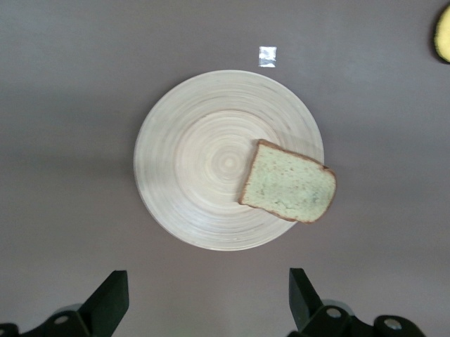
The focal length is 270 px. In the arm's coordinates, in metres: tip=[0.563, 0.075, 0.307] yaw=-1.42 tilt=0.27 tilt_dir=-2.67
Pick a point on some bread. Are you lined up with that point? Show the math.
Bread: at (288, 184)
Spot straight below the gripper: (204, 146)
Offset right in the image: about 0.134 m
Offset up in the image: about -0.059 m
Image right, in the arm's axes = (cos(yaw), sin(yaw)) = (cos(-1.42), sin(-1.42)) = (0.150, -0.989)
Image up, in the arm's axes = (-sin(yaw), cos(yaw)) = (0.989, 0.150)
Move = offset right * image right + offset up * image up = 0.134 * (0.150, -0.989) + (-0.059) * (0.989, 0.150) = (-0.038, -0.141) m
Target = tip + move = (0.563, 0.075) + (-0.038, -0.141) = (0.525, -0.066) m
Length of the move = sqrt((-0.038)^2 + (-0.141)^2) = 0.146 m
Lined up (within 0.02 m)? 0.146 >= 0.02, so no
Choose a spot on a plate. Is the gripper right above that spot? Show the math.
Plate: at (199, 135)
Spot straight below the gripper: (204, 146)
Offset right in the image: about -0.007 m
Offset up in the image: about 0.019 m
Image right, in the arm's axes = (cos(yaw), sin(yaw)) = (cos(-1.42), sin(-1.42)) = (0.150, -0.989)
Image up, in the arm's axes = (-sin(yaw), cos(yaw)) = (0.989, 0.150)
Move = offset right * image right + offset up * image up = -0.007 * (0.150, -0.989) + 0.019 * (0.989, 0.150) = (0.018, 0.010) m
Target = tip + move = (0.563, 0.075) + (0.018, 0.010) = (0.581, 0.085) m
Length of the move = sqrt(0.018^2 + 0.010^2) = 0.021 m
Lined up (within 0.02 m)? 0.021 >= 0.02, so no
